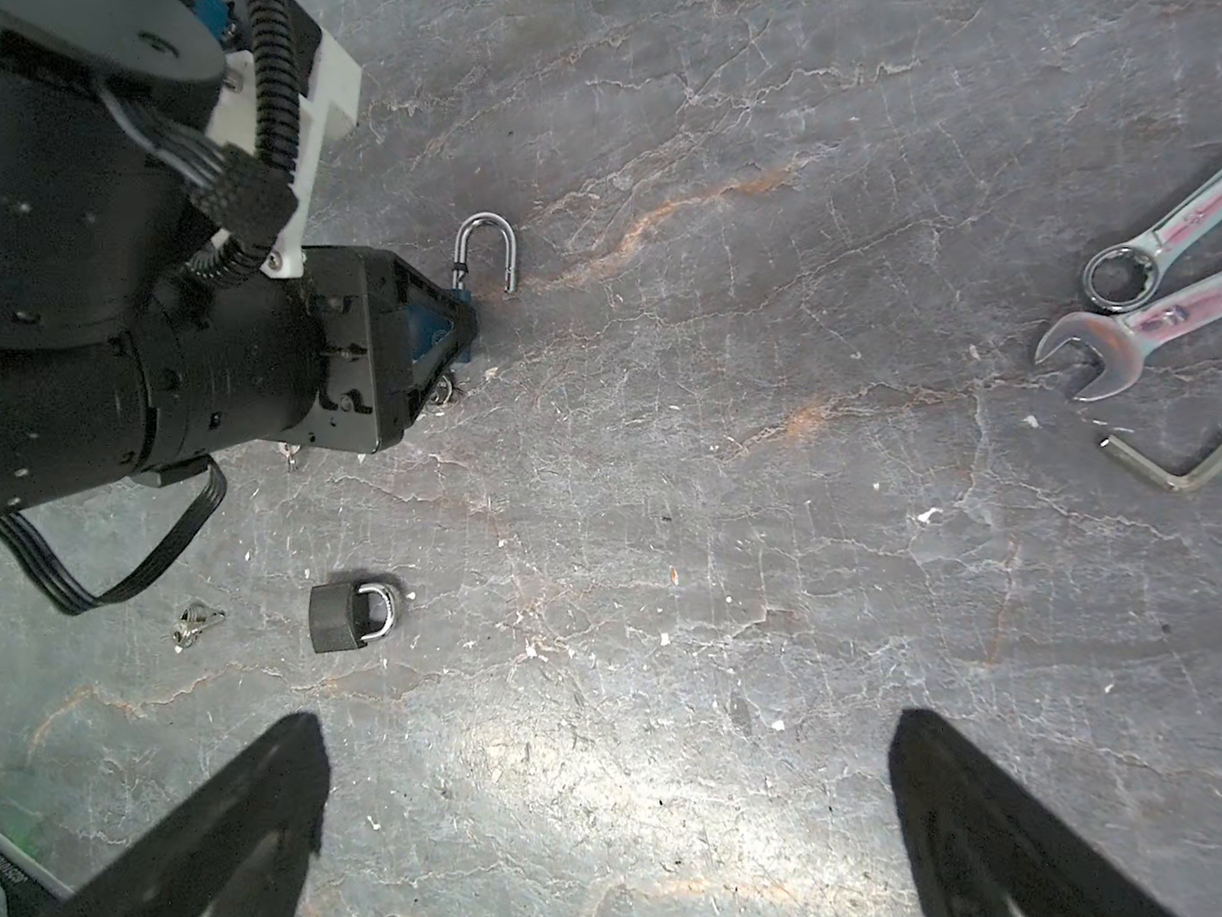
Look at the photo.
Question: Measured horizontally, which side edge of the photo is a longer distance from the dark padlock: right or left?
Answer: Right.

Question: With the camera held level facing south, which way from centre lies the dark padlock, east or west?
Answer: East.

